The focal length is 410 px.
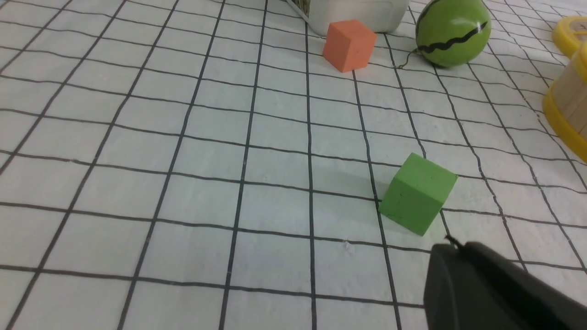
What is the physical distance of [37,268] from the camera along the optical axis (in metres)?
0.21

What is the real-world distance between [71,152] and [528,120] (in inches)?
15.92

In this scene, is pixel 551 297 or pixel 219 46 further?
pixel 219 46

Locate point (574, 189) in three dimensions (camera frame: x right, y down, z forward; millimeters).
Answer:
(232, 16, 346)

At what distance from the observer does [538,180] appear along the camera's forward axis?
34.6 centimetres

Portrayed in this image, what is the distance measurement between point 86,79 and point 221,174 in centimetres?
14.2

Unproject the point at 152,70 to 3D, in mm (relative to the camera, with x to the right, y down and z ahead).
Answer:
(-121, -84, 349)

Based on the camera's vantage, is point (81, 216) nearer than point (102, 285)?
No

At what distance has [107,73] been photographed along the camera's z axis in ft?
1.10

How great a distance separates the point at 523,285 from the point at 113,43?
37.2 cm

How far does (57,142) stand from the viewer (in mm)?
272

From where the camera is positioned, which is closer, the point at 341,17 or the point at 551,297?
the point at 551,297

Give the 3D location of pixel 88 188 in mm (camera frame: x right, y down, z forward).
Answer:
(-125, 11, 250)

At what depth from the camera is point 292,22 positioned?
46.5 cm

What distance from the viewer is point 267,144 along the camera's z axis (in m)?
0.31

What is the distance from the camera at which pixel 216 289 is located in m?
0.22

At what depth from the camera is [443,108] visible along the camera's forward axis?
39.8cm

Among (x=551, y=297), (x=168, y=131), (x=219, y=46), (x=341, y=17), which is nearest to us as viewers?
(x=551, y=297)

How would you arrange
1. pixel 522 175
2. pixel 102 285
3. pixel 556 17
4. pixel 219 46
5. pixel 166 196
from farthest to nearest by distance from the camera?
pixel 556 17 → pixel 219 46 → pixel 522 175 → pixel 166 196 → pixel 102 285

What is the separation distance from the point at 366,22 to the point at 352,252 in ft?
0.98

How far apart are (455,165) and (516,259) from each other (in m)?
0.09

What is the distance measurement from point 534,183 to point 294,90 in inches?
8.49

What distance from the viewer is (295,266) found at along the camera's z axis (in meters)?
0.24
